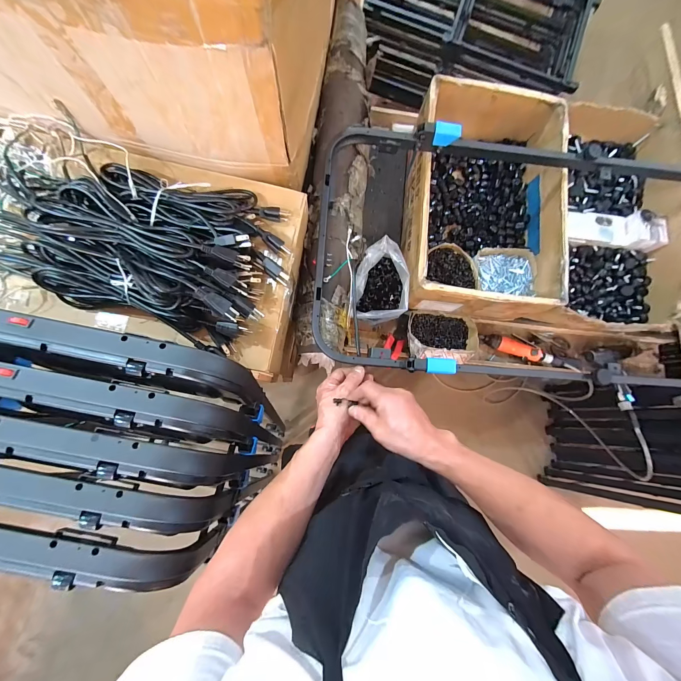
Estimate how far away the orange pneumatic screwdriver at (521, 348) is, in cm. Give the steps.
Edges: (480, 336), (563, 363)
Physical size parallel to the image plane: about 24.8 cm
Size in the image = sqrt((563 - 480)^2 + (363 - 336)^2) = 87 px
Focal length: about 290 px
Depth = focal length * physical size / size in the image = 290 * 24.8 / 87 = 82.7 cm
